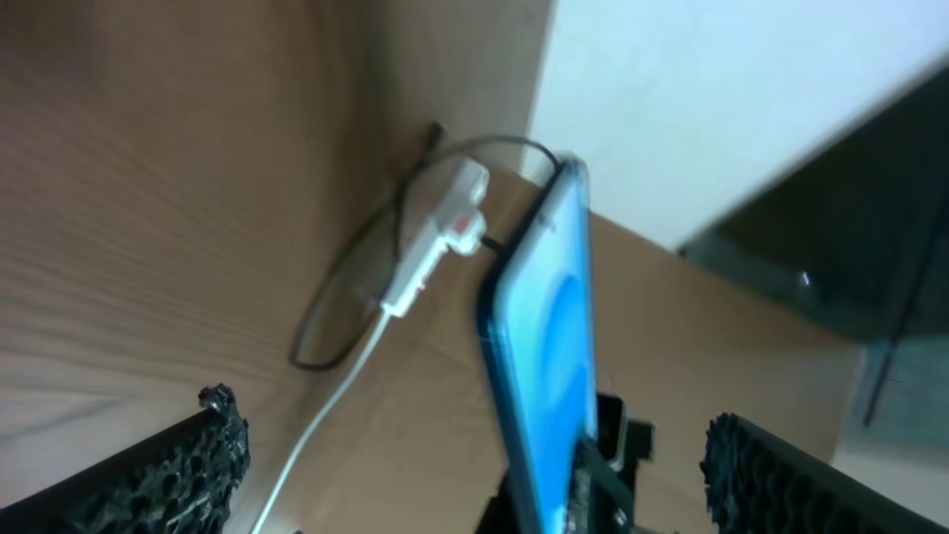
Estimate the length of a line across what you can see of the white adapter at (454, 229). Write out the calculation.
True size ≈ 20.1 cm
Endpoints: (399, 316), (488, 176)
Size in pixels = √((488 − 399)² + (316 − 176)²) = 166 px
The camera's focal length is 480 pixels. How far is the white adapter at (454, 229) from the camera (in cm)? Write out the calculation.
Depth = focal length × true size ÷ size in pixels = 480 × 20.1 ÷ 166 = 58.1 cm
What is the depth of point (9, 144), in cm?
13.2
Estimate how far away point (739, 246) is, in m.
1.035
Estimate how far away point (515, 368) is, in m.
0.123
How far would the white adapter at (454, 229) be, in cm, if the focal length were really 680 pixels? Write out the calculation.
Depth = focal length × true size ÷ size in pixels = 680 × 20.1 ÷ 166 = 82.3 cm
